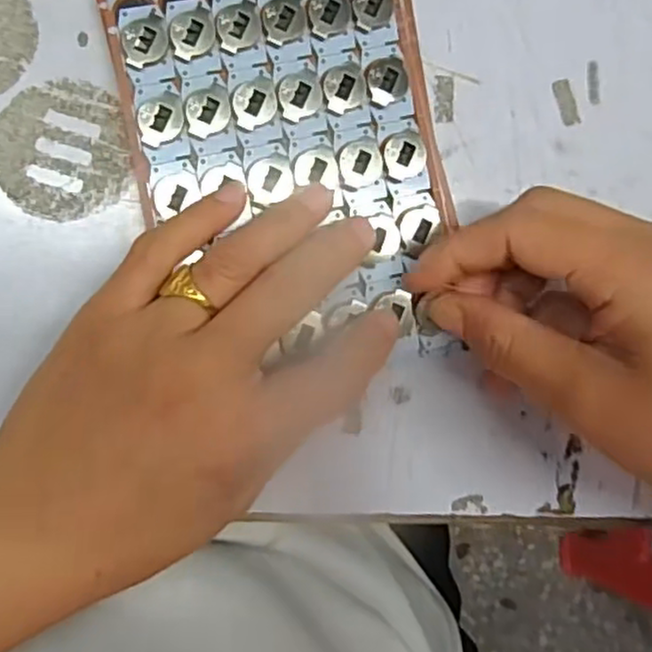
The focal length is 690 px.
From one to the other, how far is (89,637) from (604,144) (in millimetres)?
292

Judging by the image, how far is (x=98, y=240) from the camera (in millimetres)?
249

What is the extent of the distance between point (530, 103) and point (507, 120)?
0.044 ft

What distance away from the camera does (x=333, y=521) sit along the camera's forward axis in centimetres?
38.6

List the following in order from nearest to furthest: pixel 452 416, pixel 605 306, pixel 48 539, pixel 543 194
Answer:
pixel 48 539, pixel 605 306, pixel 543 194, pixel 452 416

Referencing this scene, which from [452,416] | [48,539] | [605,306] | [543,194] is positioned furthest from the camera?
[452,416]

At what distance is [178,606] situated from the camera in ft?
0.98

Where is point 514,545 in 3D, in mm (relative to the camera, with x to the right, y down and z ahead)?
(281, 331, 1202)

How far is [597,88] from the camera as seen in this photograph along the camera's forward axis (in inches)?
12.03

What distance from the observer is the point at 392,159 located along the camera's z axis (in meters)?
0.27

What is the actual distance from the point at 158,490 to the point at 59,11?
0.18 meters

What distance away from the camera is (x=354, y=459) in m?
0.28

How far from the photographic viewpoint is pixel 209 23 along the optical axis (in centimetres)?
24.5

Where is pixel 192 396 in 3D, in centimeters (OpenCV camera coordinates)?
(-4.1, 2.0, 20.5)

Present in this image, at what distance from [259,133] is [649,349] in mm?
147

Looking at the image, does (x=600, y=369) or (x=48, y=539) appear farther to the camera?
(x=600, y=369)

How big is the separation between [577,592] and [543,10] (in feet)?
3.71

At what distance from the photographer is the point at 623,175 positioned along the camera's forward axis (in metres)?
0.31

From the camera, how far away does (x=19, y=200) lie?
241 mm

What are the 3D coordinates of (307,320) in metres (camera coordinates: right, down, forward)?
(-0.008, -0.003, 0.266)

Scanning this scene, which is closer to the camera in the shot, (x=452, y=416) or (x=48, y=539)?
(x=48, y=539)
